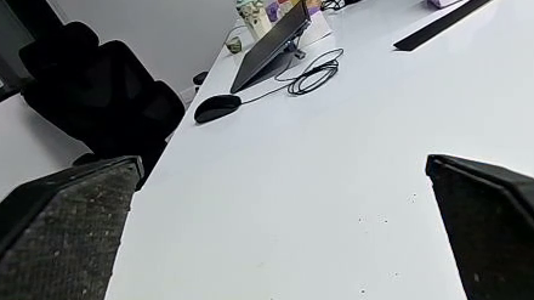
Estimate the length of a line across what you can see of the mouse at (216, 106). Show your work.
True size ~ 10.3 cm
Endpoints: (194, 115), (239, 98)
Apparent size = sqrt((239 - 194)**2 + (115 - 98)**2) = 48 px
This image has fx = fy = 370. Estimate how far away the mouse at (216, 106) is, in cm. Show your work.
Depth = focal length * true size / apparent size = 370 * 10.3 / 48 = 79.4 cm
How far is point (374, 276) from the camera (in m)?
0.268
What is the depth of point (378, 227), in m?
0.305
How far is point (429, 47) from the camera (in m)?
0.576
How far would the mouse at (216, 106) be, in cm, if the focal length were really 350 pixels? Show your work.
Depth = focal length * true size / apparent size = 350 * 10.3 / 48 = 75.1 cm
